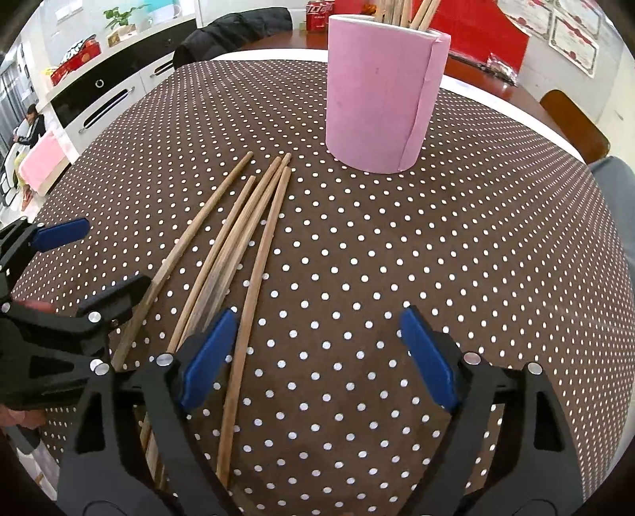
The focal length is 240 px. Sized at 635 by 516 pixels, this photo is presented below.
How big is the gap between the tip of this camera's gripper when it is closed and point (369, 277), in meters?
0.03

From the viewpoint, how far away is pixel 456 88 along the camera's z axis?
287mm

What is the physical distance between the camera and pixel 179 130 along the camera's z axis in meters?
0.21

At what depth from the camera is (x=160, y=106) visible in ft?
0.86

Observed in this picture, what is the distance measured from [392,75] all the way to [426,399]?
173 millimetres

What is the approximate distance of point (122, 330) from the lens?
10.9 cm

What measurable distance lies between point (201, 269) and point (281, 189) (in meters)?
0.07

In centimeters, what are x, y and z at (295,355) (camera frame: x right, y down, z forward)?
(-1.1, 5.4, 11.0)

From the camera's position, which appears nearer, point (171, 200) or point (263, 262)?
point (263, 262)

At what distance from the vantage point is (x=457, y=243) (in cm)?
14.2

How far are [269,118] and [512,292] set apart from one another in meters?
0.25

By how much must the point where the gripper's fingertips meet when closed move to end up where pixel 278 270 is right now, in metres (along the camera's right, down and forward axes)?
(-0.024, -0.022, 0.005)

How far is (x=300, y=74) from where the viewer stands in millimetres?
284

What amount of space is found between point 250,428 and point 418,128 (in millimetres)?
203

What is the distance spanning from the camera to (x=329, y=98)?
0.502ft

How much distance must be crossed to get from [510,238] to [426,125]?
105 mm

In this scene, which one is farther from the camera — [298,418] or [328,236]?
[328,236]

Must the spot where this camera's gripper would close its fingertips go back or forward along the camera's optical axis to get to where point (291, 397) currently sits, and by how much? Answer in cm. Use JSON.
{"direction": "back", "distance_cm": 3.0}

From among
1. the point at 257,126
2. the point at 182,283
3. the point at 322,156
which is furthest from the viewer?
the point at 257,126

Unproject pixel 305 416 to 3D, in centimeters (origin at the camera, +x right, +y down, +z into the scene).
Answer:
(-0.6, 8.0, 9.4)

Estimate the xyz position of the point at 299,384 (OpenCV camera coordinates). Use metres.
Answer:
(-0.009, 0.066, 0.102)

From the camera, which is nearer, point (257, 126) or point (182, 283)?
point (182, 283)

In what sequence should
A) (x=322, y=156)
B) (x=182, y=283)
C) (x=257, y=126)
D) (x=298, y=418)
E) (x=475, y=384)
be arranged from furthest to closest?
(x=257, y=126)
(x=322, y=156)
(x=182, y=283)
(x=298, y=418)
(x=475, y=384)

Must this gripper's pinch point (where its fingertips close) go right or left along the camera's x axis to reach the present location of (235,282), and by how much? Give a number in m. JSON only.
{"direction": "left", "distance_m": 0.047}

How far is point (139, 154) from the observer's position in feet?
0.65

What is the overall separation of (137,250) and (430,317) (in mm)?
193

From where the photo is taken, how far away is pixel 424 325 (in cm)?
9.1
